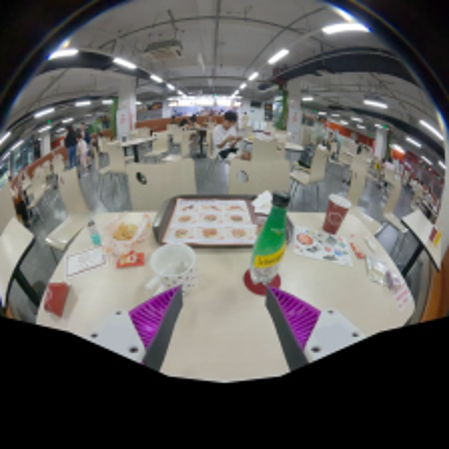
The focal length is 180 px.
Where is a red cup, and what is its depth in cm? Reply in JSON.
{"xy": [335, 213], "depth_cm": 49.2}
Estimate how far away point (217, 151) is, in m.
2.410
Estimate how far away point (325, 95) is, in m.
4.230
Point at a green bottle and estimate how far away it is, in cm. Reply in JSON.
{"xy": [271, 241], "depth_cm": 25.9}
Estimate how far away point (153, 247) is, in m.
0.459
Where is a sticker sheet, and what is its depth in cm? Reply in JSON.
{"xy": [321, 247], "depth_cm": 48.2}
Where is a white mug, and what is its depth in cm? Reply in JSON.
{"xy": [175, 263], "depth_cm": 36.9}
